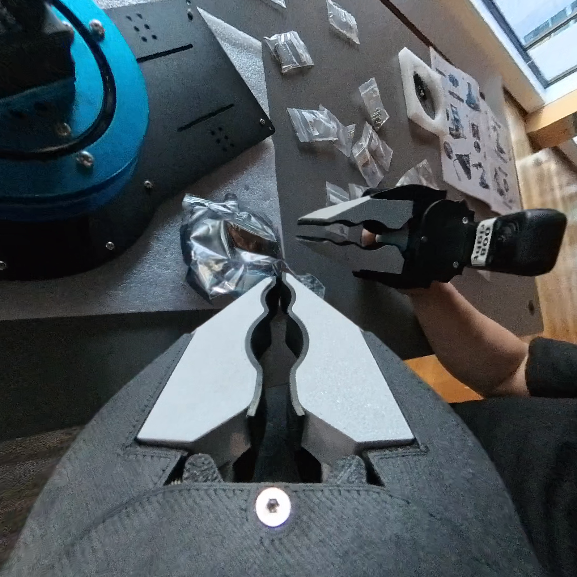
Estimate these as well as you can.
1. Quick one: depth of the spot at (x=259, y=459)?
25.3 cm
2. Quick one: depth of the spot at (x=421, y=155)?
51.2 cm
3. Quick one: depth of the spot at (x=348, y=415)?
6.8 cm
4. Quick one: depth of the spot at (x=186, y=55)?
25.8 cm
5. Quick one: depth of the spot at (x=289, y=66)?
34.6 cm
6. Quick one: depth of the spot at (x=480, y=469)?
5.8 cm
